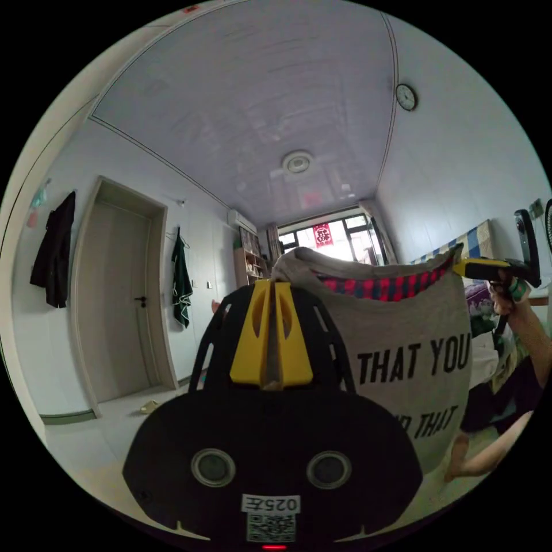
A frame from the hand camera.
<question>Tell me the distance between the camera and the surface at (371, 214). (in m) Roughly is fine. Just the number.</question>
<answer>3.4</answer>
